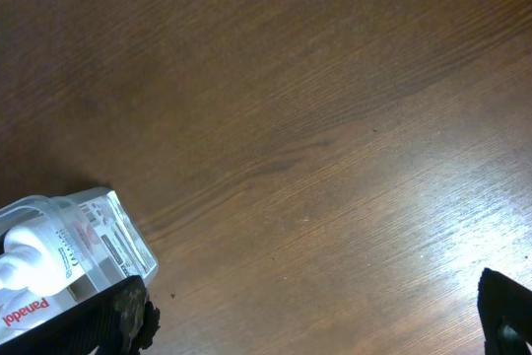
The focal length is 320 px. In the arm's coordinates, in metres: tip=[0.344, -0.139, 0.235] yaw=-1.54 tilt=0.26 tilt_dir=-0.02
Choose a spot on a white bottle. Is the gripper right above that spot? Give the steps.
White bottle: pixel (38, 265)
Spot straight below the gripper: (297, 171)
Gap right in the picture ≈ -0.199 m
Gap up in the picture ≈ -0.060 m
Picture right, in the arm's axes = (cos(yaw), sin(yaw)) = (cos(-1.54), sin(-1.54)) = (0.031, -1.000)
Picture up, in the arm's axes = (-sin(yaw), cos(yaw)) = (1.000, 0.031)
Move = gap right · picture right + gap up · picture up = -0.199 · (0.031, -1.000) + (-0.060) · (1.000, 0.031) = (-0.066, 0.197) m
Goal = tip + move = (0.344, -0.139) + (-0.066, 0.197) = (0.278, 0.058) m
Distance to move = √((-0.066)² + 0.197²) = 0.208 m
Lined up (within 0.02 m)? 0.208 ≥ 0.02, so no
